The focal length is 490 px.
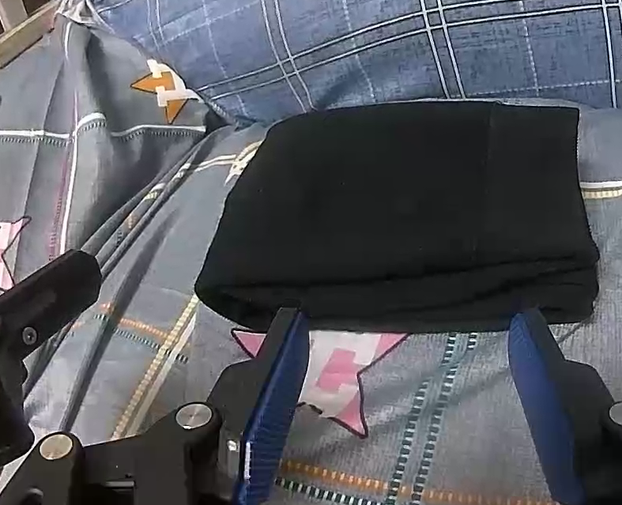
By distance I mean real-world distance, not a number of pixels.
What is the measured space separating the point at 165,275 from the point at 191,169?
0.16 m

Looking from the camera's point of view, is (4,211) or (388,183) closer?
(388,183)

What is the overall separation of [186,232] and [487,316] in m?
0.26

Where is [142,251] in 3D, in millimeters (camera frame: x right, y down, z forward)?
(-142, 2, 393)

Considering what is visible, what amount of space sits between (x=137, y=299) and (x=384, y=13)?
0.32 metres

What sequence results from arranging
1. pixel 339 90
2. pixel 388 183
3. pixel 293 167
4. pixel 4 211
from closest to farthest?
pixel 388 183
pixel 293 167
pixel 4 211
pixel 339 90

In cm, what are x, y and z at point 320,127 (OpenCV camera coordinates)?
(0.5, -7.8, 30.0)

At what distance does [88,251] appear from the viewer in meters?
0.39

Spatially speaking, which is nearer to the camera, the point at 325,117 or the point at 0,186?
the point at 325,117

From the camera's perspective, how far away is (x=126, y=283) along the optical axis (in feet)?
1.21

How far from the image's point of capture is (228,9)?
45.7 centimetres

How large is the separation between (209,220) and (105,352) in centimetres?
13.6

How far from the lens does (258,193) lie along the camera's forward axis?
0.930 ft

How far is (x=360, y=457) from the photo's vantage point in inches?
8.11

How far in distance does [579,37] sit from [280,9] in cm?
28.3

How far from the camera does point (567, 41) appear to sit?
343 mm

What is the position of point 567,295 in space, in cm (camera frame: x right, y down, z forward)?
(11.6, 2.3, 20.1)

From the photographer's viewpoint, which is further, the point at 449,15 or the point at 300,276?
the point at 449,15

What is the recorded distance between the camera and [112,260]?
1.301 ft

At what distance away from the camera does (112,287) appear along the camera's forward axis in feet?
1.22

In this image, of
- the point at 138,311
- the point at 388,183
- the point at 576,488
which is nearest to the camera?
the point at 576,488

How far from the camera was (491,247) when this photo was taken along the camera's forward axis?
0.678ft

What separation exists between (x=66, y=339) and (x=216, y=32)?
33.8cm
